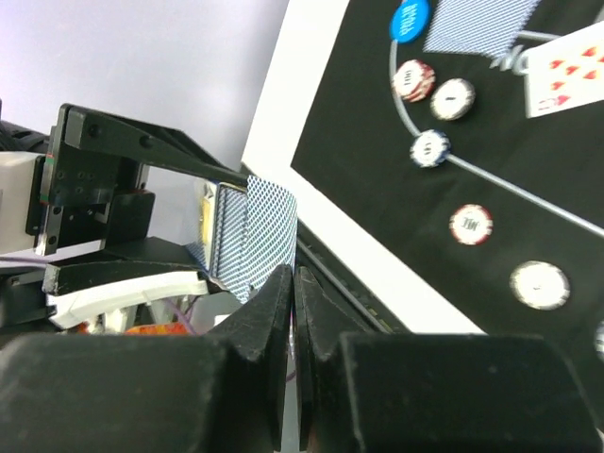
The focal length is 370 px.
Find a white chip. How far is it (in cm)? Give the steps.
Location: (540, 285)
Edges: (536, 309), (544, 262)
Apparent size = √((544 − 536)² + (309 − 262)²) = 48 px
Real size ≈ 4.0 cm
Depth = focal length × real size ÷ apparent size = 370 × 4.0 ÷ 48 = 30.8 cm
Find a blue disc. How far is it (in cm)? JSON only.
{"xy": [410, 21], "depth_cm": 43.3}
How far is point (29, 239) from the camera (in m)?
0.23
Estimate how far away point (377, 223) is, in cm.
46.8
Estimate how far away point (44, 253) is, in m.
0.23
